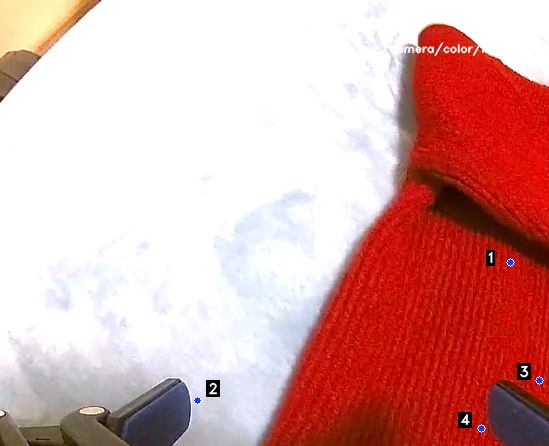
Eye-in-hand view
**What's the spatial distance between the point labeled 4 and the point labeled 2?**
They're about 14.7 centimeters apart.

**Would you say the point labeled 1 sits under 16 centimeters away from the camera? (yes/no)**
no

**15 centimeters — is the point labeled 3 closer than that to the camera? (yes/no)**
no

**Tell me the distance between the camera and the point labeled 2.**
It's about 20.0 centimeters away.

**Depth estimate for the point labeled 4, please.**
Around 20.5 centimeters.

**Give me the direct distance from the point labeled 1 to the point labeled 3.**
Best guess: 7.8 centimeters.

